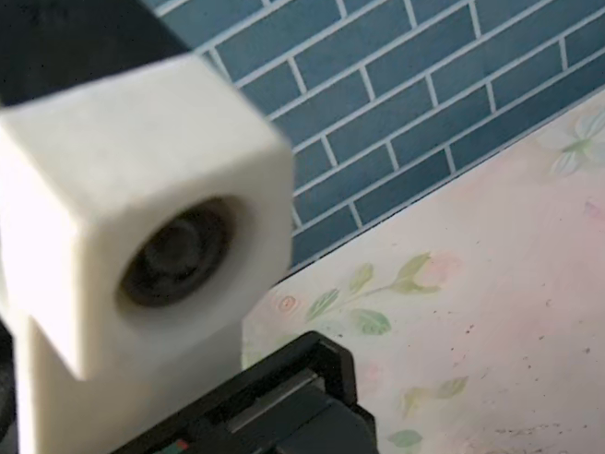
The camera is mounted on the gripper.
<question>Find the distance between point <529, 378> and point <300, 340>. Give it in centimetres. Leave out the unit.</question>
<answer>34.7</answer>
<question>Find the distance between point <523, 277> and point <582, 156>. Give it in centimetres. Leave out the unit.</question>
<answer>16.0</answer>
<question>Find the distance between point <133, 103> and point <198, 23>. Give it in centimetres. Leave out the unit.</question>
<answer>56.7</answer>
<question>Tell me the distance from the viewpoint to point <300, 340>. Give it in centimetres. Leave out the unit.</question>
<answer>16.2</answer>
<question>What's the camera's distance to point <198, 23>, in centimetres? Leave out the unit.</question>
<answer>62.6</answer>
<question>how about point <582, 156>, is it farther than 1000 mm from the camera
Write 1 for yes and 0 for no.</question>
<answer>0</answer>
